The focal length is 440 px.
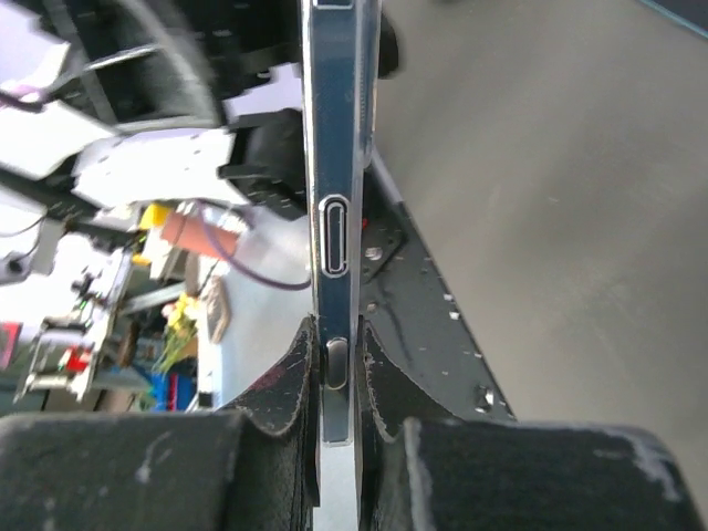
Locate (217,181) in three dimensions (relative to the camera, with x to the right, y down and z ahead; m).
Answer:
(-0.128, -0.082, 0.404)

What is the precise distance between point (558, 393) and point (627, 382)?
40mm

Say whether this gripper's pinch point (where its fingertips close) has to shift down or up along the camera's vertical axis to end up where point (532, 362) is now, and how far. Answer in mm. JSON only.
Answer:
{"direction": "down", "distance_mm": 38}

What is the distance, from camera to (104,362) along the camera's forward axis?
301.3 centimetres

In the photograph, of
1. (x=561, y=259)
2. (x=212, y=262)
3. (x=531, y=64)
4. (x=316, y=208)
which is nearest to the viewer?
(x=316, y=208)

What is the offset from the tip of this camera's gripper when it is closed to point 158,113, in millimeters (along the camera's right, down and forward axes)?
(-68, -77, 9)

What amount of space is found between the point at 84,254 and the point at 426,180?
344.9 cm

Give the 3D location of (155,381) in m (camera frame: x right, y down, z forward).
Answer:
(-1.410, 0.795, 3.061)

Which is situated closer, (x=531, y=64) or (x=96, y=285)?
(x=531, y=64)

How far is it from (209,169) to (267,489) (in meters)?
0.41

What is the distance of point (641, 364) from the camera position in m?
0.22

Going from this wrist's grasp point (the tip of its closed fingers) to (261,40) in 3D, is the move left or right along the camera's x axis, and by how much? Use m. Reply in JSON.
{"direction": "left", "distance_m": 0.039}

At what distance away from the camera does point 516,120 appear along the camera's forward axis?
326mm

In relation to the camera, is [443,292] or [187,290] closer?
[443,292]

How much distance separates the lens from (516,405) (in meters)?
0.27

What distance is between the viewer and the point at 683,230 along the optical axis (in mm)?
215

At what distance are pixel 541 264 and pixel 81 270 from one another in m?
3.60

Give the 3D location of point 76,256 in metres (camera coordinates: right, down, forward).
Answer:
(-2.036, -0.097, 3.156)

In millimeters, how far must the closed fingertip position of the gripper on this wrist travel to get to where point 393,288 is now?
252

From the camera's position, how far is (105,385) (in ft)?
9.93

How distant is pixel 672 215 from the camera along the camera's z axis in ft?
0.72

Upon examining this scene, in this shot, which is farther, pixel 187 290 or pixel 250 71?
pixel 187 290

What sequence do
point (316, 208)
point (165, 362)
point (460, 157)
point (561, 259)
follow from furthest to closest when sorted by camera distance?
1. point (165, 362)
2. point (460, 157)
3. point (561, 259)
4. point (316, 208)

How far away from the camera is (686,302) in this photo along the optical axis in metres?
0.21

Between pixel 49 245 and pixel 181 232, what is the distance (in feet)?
0.69

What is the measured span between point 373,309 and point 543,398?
186mm

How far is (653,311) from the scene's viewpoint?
0.22m
